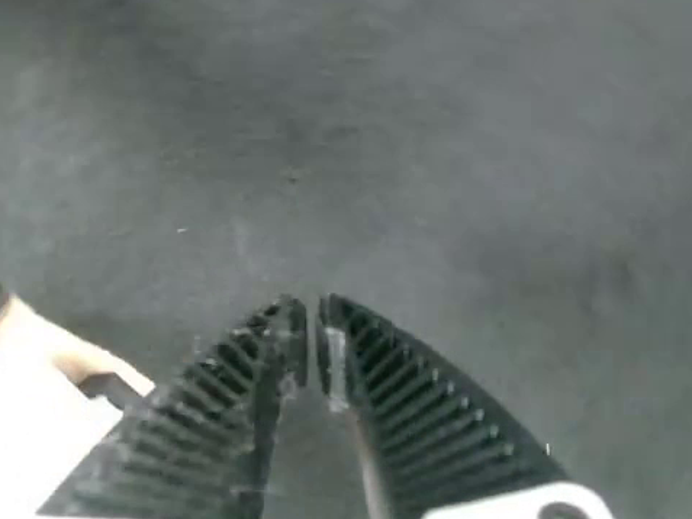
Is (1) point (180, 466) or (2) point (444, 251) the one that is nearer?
(1) point (180, 466)

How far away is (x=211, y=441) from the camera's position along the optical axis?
3.74 inches

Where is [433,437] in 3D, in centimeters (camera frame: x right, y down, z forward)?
(1.2, 2.5, 9.6)

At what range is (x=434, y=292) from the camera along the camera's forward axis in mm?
194

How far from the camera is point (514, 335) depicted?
0.663ft

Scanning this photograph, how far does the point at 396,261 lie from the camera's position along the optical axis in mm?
189

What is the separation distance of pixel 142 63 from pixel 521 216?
0.108 metres

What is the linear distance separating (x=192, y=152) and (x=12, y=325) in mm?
77

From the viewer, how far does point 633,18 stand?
0.158m

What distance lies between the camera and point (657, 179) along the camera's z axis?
0.584 ft

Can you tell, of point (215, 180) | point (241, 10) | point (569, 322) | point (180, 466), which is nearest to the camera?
point (180, 466)

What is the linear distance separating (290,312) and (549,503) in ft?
0.198

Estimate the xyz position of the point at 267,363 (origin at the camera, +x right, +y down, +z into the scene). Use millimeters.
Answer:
(-13, 17, 112)

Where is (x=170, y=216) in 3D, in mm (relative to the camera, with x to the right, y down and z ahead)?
(-48, -12, 182)

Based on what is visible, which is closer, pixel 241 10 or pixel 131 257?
pixel 241 10

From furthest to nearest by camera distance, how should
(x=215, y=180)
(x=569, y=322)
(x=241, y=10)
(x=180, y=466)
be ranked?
1. (x=569, y=322)
2. (x=215, y=180)
3. (x=241, y=10)
4. (x=180, y=466)

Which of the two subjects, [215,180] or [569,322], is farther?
[569,322]

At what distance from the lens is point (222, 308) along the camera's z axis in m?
0.196

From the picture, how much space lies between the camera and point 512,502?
0.268 ft

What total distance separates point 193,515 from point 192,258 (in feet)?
0.366

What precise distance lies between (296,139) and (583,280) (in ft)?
0.307

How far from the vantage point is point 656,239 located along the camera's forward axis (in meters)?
0.187

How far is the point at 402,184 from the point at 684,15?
81 mm
